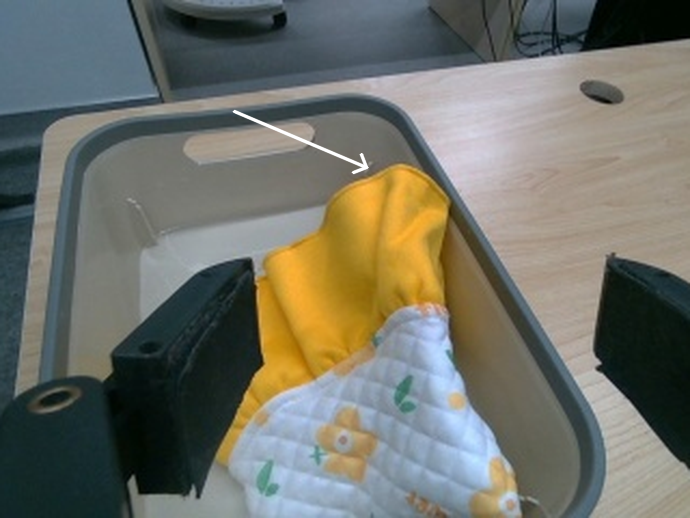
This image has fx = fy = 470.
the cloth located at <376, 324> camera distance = 8.4 in
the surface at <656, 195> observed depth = 15.2 in
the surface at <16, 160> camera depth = 49.2 in
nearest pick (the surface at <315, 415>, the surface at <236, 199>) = The surface at <315, 415>
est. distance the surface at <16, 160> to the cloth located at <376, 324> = 53.8 in
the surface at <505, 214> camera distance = 14.4 in
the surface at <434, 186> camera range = 9.2 in
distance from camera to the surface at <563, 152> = 16.5 in
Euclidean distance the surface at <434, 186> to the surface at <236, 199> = 6.1 in
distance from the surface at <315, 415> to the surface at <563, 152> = 13.5 in
